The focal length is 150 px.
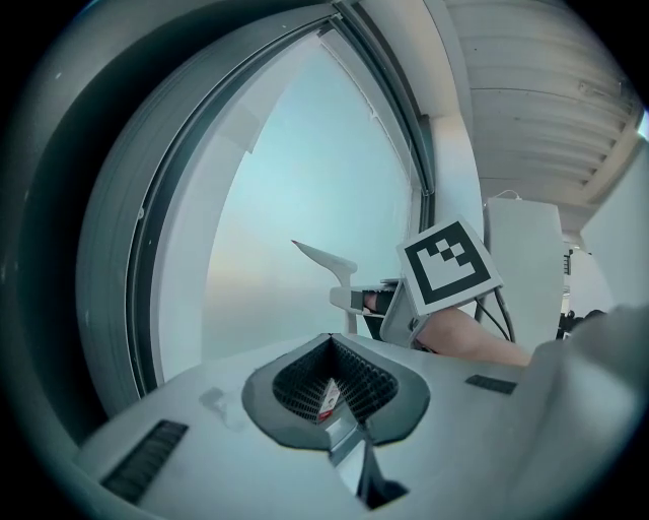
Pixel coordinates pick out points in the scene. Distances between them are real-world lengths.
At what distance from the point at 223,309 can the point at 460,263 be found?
0.234 metres

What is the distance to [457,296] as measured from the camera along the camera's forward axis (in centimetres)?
8.5

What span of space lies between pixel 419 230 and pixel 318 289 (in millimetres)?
633

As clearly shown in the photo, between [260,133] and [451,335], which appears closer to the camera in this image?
[451,335]

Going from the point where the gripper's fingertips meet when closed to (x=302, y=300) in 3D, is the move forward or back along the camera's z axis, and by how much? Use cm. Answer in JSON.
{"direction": "forward", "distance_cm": 13.9}

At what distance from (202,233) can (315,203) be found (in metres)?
0.172

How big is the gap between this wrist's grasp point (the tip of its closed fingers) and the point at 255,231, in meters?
0.148

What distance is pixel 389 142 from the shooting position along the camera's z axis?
0.469 meters

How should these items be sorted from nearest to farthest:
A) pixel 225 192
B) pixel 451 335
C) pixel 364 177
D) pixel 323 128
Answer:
1. pixel 451 335
2. pixel 225 192
3. pixel 323 128
4. pixel 364 177

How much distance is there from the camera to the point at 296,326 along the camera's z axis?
0.802 ft

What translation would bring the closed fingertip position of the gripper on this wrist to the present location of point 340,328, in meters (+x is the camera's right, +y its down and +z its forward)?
(0.020, 0.111, 0.236)

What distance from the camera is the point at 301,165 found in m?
0.213

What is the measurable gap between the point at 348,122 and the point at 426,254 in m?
0.359

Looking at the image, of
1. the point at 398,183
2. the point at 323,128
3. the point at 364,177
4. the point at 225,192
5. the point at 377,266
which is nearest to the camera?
the point at 225,192

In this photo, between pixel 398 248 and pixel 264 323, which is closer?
pixel 398 248

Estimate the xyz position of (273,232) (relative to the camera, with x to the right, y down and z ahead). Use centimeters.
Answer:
(-7.3, -3.7, 19.6)

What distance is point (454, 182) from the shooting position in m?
0.649

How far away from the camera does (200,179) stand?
11.9 centimetres

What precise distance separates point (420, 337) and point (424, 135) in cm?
125.0

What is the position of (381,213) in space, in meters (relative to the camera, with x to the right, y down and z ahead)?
(0.165, -0.141, 0.448)

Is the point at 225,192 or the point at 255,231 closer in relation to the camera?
the point at 225,192

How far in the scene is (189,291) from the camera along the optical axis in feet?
0.411

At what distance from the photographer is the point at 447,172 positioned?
0.679 meters

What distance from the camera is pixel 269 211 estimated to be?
18.7cm

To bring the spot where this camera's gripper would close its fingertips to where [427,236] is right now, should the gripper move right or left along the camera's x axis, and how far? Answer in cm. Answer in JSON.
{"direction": "right", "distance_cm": 7.4}

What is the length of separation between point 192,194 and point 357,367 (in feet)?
0.661

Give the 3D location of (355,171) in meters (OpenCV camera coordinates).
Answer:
(0.062, -0.203, 0.321)
